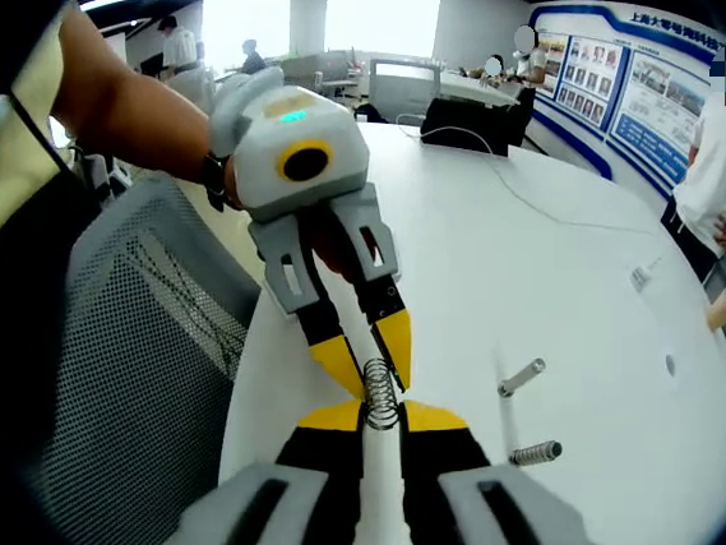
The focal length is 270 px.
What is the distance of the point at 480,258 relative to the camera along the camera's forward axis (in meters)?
0.319

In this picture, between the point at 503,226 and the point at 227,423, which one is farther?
the point at 503,226

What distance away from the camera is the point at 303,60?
3.139 metres

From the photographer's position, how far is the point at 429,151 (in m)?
0.543

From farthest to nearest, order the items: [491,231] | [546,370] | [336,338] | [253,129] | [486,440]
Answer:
[491,231]
[546,370]
[486,440]
[336,338]
[253,129]

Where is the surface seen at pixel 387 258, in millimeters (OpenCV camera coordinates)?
(15, -8, 161)

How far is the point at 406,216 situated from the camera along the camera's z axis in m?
0.370

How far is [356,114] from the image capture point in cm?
134.0

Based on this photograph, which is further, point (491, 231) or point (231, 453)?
point (491, 231)

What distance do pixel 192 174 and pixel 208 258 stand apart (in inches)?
3.33

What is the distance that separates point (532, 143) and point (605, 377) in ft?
14.040

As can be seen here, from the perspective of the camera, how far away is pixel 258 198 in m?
0.134

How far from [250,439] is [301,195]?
7.48 inches

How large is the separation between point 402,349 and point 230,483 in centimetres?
12.0

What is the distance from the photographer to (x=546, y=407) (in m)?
0.188

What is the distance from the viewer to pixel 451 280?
29.3 cm

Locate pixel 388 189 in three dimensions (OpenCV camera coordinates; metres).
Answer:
(0.040, -0.134, 0.418)
